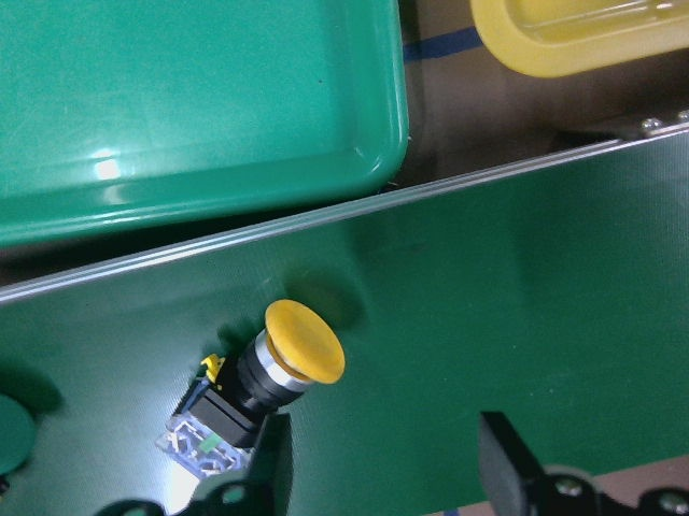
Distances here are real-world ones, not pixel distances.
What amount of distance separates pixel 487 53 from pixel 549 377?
0.158 m

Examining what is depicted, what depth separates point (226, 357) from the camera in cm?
21.3

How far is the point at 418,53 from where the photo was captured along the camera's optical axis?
9.65 inches

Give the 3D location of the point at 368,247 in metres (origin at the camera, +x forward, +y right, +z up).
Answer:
(0.201, 0.007, 0.003)

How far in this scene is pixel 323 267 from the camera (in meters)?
0.203

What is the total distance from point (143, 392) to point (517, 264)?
170 mm

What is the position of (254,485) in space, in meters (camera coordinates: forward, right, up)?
(0.112, -0.022, -0.052)

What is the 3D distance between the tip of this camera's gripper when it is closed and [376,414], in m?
0.064

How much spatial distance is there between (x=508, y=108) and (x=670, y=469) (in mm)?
254

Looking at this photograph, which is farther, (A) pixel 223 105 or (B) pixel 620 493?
(B) pixel 620 493

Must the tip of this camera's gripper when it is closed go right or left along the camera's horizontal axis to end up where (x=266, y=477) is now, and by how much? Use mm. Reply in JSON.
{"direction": "left", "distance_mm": 31}

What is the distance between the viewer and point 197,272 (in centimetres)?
20.3

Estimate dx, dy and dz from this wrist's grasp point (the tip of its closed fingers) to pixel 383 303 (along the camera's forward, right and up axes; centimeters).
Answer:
(4.9, 0.3, 4.0)

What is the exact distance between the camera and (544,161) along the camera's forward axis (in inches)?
7.86

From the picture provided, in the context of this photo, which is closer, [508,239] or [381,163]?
[508,239]

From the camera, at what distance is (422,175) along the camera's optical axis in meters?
0.262

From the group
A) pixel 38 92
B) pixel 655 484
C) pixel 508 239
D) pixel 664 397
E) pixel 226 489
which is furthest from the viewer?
pixel 655 484

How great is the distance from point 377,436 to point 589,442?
9.7 cm

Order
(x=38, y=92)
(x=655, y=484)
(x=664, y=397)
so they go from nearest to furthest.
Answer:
1. (x=664, y=397)
2. (x=38, y=92)
3. (x=655, y=484)

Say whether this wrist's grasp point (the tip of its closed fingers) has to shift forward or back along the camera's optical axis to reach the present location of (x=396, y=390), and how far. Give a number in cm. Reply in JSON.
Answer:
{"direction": "forward", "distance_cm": 6.0}

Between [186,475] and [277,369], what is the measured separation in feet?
0.280

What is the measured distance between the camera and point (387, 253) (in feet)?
0.664

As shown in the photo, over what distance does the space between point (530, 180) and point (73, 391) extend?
0.213m

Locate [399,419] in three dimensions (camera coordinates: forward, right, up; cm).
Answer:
(22.3, 2.2, -7.4)

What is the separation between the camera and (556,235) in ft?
0.662

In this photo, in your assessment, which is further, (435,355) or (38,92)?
(38,92)

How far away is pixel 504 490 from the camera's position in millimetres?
128
